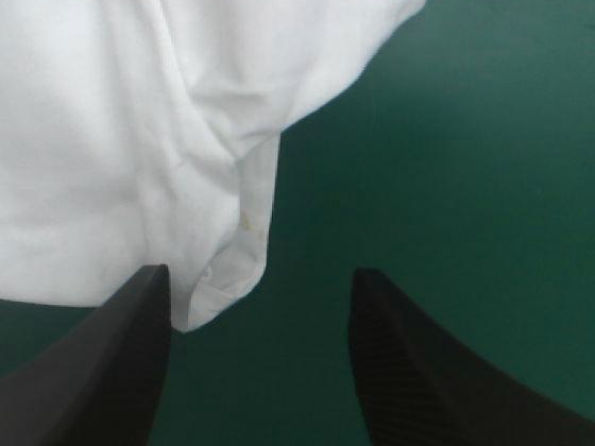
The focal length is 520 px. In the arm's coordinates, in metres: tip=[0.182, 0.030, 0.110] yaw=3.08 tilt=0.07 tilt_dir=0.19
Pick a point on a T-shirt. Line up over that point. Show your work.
T-shirt: pixel (224, 280)
Where the gripper would land: (266, 235)
Offset right in the picture ~ -0.011 m
Offset up in the picture ~ -0.013 m
Picture right, in the arm's axes = (cos(yaw), sin(yaw)) = (cos(3.08), sin(3.08)) = (-0.998, 0.062)
Picture up, in the arm's axes = (-sin(yaw), cos(yaw)) = (-0.062, -0.998)
Move = offset right * picture right + offset up * picture up = -0.011 * (-0.998, 0.062) + (-0.013) * (-0.062, -0.998) = (0.012, 0.012) m
Target = tip + move = (0.182, 0.030) + (0.012, 0.012) = (0.194, 0.042) m
Length of the move = sqrt(0.012**2 + 0.012**2) = 0.017 m
Already lined up (within 0.02 m)? 0.017 < 0.02, so yes
